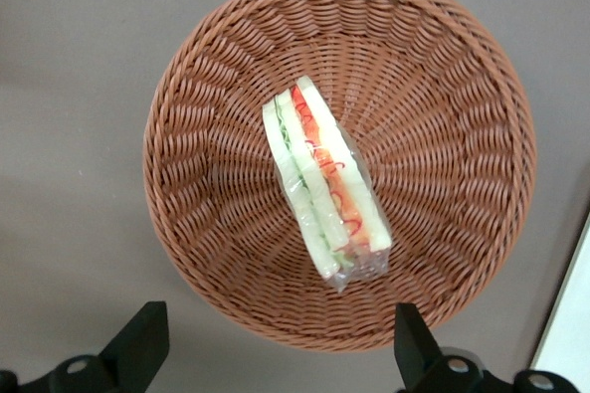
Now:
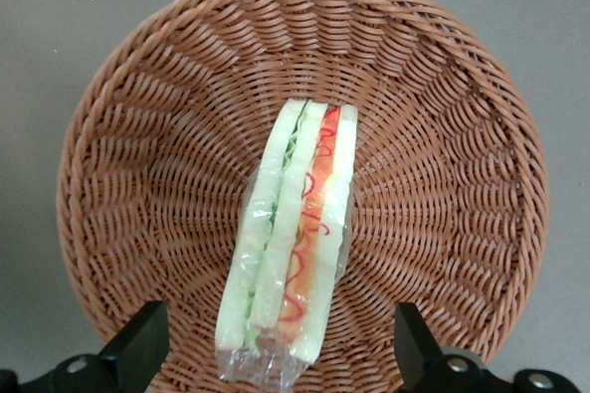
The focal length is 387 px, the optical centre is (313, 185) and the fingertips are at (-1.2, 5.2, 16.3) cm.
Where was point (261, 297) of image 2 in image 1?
[329, 232]
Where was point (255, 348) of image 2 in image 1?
[347, 262]
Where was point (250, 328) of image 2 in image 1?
[336, 253]
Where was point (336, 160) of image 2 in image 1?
[317, 118]
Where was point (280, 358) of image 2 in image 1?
[366, 258]
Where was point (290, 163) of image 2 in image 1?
[291, 144]
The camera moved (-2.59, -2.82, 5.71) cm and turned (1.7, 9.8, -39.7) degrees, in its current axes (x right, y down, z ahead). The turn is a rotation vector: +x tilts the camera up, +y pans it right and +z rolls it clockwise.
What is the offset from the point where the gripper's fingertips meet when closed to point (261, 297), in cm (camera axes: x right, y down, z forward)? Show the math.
Match in image 1: (329, 232)
Lens distortion: small
With the camera's turn undone = (329, 232) rotated by (-1.7, -9.8, 39.7) degrees = (229, 221)
Disparity in y = 221 - 297 = -76 px
Pixels from centre = 221 - 185 = 36 px
Depth = (focal length * move down - pixels from centre * move ahead) / disparity = (387 * (-2.82) - 36 * 5.71) / (-76) = (-1091.34 - 205.56) / (-76) = -1296.9 / (-76) = 17.1 cm
Right of the camera = (x - centre x) * depth / focal length = (261 - 313) * 17.1 / 387 = -2.3 cm
Down from the camera = (y - centre y) * depth / focal length = (297 - 185) * 17.1 / 387 = 4.9 cm
From the fingertips = (right, down, depth) - fingertips = (-2.3, 4.9, 17.1) - (-1.2, 5.2, 16.3) = (-1.1, -0.3, 0.8) cm
Between the fingers? maybe
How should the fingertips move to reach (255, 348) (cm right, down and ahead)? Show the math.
Match in image 1: (347, 262)
Lens distortion: small
With the camera's turn undone = (347, 262) rotated by (-1.7, -9.8, 39.7) degrees = (224, 256)
Disparity in y = 256 - 348 = -92 px
Pixels from centre = 256 - 185 = 71 px
Depth = (focal length * move down - pixels from centre * move ahead) / disparity = (387 * (-2.82) - 71 * 5.71) / (-92) = (-1091.34 - 405.41) / (-92) = -1496.75 / (-92) = 16.3 cm
Right of the camera = (x - centre x) * depth / focal length = (255 - 313) * 16.3 / 387 = -2.4 cm
Down from the camera = (y - centre y) * depth / focal length = (348 - 185) * 16.3 / 387 = 6.9 cm
From the fingertips = (right, down, depth) - fingertips = (-2.4, 6.9, 16.3) - (-1.2, 5.2, 16.3) = (-1.2, 1.7, 0.0) cm
Between the fingers? maybe
